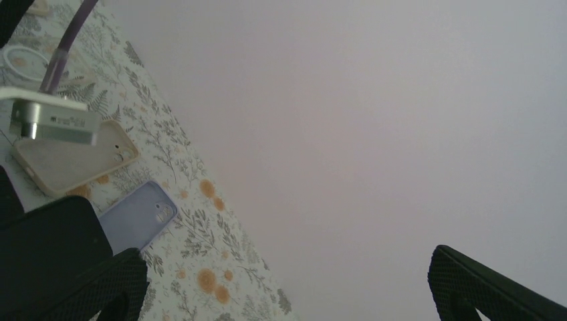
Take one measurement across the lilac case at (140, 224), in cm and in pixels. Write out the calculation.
Physical size ≈ 7.4 cm
Edge pixels: (122, 199), (152, 239)
Size in the image = √((152 − 122)² + (239 − 199)²) = 50 px
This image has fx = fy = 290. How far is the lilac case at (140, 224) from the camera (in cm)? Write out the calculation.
Distance from the camera = focal length × physical size ÷ size in the image = 290 × 7.4 ÷ 50 = 42.9 cm
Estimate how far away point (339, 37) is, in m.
0.460
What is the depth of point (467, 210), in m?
0.479
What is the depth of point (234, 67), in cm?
53.1
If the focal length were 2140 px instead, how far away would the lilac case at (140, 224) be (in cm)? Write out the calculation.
Distance from the camera = focal length × physical size ÷ size in the image = 2140 × 7.4 ÷ 50 = 316.7 cm
